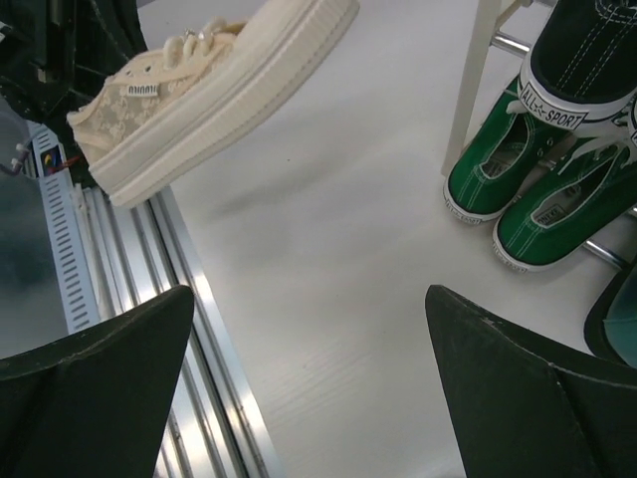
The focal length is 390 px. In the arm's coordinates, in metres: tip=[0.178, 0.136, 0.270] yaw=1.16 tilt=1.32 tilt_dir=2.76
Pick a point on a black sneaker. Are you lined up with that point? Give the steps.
Black sneaker: at (578, 82)
Where the gripper would land if lowered vertically: (346, 375)
Error right in the picture: about 0.145 m
Error up in the picture: about 0.124 m
Picture right, in the arm's axes = (cos(yaw), sin(yaw)) = (cos(1.16), sin(1.16)) = (0.399, 0.917)
Picture up, in the arm's axes = (-sin(yaw), cos(yaw)) = (-0.917, 0.399)
Move = error right * picture right + error up * picture up = 0.145 * (0.399, 0.917) + 0.124 * (-0.917, 0.399) = (-0.056, 0.182) m
Goal = tip + move = (0.178, 0.136) + (-0.056, 0.182) = (0.122, 0.318) m
Length of the move = sqrt((-0.056)^2 + 0.182^2) = 0.190 m
Lined up (within 0.02 m)? 0.190 >= 0.02, so no
